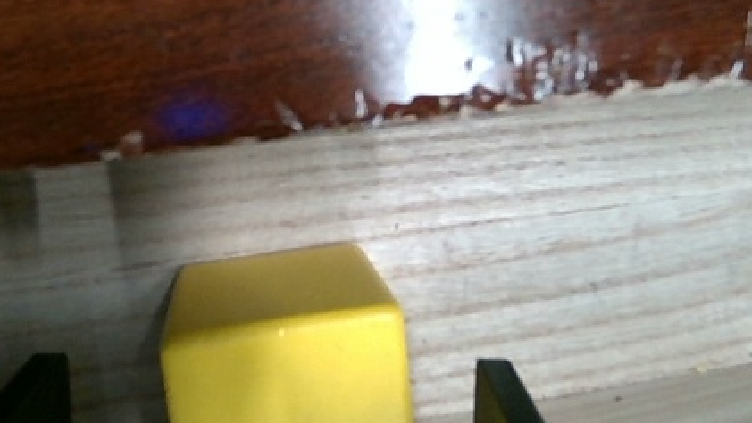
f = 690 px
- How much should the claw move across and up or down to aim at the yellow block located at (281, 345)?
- 2 millimetres to the right, 18 millimetres up.
